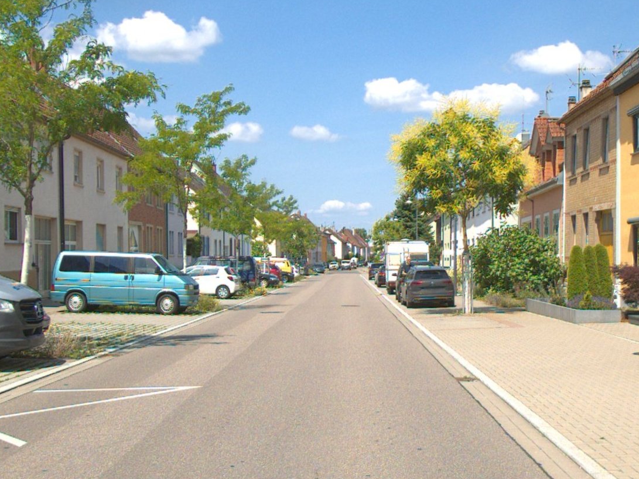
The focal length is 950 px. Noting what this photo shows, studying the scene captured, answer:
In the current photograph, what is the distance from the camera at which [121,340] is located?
806 inches

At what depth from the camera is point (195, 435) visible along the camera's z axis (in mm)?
8854

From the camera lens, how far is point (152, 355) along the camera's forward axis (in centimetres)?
1751

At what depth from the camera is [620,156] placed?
95.7 feet

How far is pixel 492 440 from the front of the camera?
8.41 m

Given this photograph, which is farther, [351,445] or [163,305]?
[163,305]

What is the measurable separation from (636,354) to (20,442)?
402 inches

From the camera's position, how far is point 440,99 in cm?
2863

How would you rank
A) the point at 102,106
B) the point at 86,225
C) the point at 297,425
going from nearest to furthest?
the point at 297,425
the point at 102,106
the point at 86,225

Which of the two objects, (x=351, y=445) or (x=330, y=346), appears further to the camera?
(x=330, y=346)

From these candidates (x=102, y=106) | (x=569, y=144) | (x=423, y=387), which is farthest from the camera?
(x=569, y=144)

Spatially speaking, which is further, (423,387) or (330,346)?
(330,346)

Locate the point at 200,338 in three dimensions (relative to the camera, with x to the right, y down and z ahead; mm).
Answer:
(-2633, 2090, 20944)

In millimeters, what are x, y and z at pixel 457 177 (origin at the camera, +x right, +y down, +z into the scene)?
(4083, -1733, 27789)

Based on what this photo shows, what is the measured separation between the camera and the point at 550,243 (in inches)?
1530

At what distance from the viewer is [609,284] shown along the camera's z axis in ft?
92.6

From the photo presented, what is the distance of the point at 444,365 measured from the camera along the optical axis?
14859 millimetres

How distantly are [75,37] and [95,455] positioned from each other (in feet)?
31.8

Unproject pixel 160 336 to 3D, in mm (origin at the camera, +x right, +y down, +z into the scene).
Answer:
(-3634, 2142, 21856)

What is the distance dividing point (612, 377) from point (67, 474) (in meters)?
7.70

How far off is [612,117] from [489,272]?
10.4 metres

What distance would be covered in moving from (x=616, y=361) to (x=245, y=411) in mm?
6840

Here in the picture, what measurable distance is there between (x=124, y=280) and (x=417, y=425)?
72.4 ft
